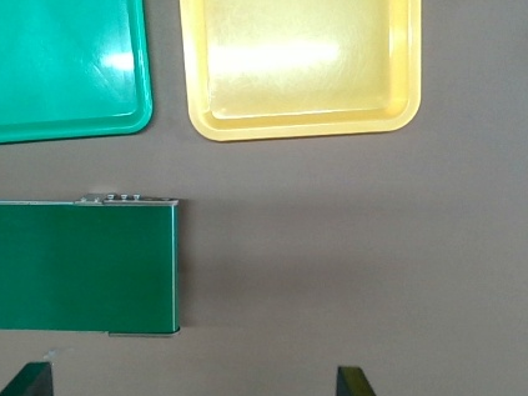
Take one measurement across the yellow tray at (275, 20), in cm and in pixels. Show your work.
Physical span ≈ 26.5 cm
Opposite edges: (182, 20), (420, 20)
Span in the image = 420 - 182 = 238 px
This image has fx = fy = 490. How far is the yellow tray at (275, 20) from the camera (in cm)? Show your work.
Depth = focal length × physical span / span in the image = 490 × 26.5 / 238 = 54.6 cm
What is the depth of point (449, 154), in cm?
57.7
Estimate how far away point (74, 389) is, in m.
0.65
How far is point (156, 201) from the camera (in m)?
0.53
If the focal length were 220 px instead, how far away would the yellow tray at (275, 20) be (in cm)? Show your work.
Depth = focal length × physical span / span in the image = 220 × 26.5 / 238 = 24.5 cm
